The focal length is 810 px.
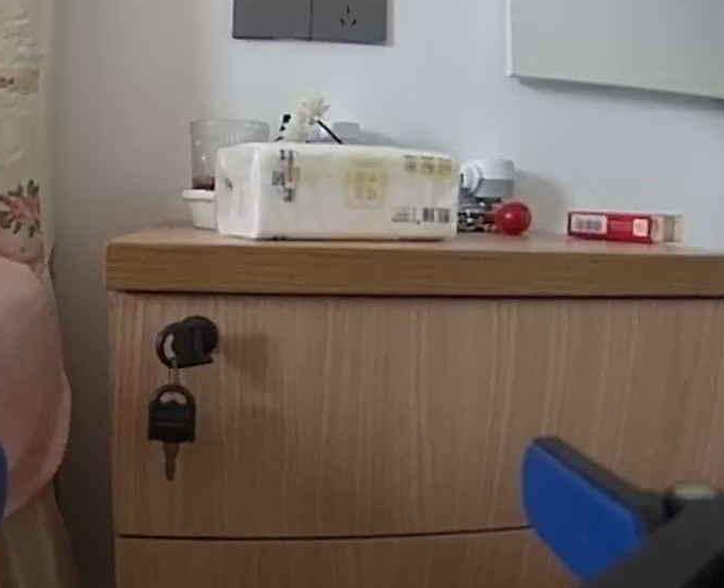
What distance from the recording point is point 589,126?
88.5 cm

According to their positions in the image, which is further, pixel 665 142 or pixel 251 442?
pixel 665 142

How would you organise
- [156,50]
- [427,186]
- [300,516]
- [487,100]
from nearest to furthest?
[300,516]
[427,186]
[156,50]
[487,100]

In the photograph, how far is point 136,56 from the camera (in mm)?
793

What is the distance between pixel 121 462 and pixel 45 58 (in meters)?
0.45

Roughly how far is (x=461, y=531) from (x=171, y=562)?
167 millimetres

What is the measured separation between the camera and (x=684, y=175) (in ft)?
2.99

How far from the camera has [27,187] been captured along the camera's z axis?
0.69 m

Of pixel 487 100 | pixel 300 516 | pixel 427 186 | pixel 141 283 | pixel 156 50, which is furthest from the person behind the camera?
pixel 487 100

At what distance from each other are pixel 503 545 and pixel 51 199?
1.736 feet

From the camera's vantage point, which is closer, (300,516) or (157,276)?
(157,276)

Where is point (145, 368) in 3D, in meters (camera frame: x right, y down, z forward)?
(-0.113, 0.040, 0.408)

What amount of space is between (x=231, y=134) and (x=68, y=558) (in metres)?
0.39

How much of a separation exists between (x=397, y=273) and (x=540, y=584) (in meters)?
0.22

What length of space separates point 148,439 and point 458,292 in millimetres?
183

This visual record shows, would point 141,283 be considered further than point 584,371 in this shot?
No

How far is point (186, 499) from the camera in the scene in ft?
1.38

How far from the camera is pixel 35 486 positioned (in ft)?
1.68

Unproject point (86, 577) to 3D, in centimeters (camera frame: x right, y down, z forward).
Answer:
(-29.8, 31.9, 80.8)

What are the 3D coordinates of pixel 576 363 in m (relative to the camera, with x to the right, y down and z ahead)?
(0.125, 0.040, 0.449)

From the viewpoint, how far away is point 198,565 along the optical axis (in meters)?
0.42

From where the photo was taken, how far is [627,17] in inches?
33.56

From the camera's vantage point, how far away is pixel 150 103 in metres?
0.80
